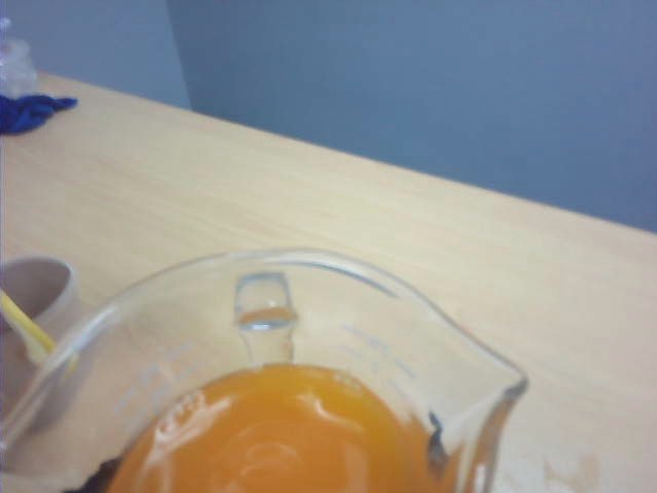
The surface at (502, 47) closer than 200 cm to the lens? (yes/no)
Yes.

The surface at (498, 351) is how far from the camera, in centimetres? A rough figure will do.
35 cm.

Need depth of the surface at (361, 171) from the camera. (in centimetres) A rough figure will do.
57 cm.

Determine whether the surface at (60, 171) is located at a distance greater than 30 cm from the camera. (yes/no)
Yes.

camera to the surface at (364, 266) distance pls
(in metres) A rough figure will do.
0.43 m.

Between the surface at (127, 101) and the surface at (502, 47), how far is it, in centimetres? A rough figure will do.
102 cm.

